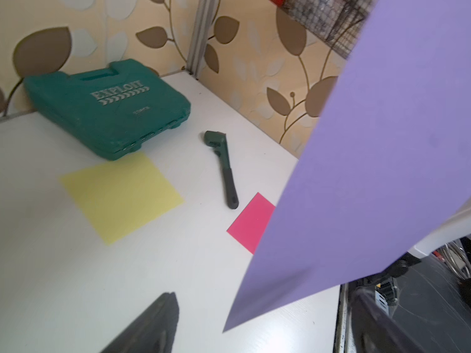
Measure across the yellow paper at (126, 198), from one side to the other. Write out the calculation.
Real size ≈ 14.3 cm
Edges: (105, 162), (142, 226)
Size in the image = √((142 − 105)² + (226 − 162)²) = 74 px
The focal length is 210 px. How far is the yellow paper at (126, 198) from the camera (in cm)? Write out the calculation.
Depth = focal length × real size / size in the image = 210 × 14.3 / 74 = 40.6 cm
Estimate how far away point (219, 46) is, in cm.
72.1
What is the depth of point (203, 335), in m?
0.316
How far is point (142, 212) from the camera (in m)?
0.380
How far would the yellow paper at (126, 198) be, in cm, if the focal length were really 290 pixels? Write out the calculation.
Depth = focal length × real size / size in the image = 290 × 14.3 / 74 = 56.0 cm
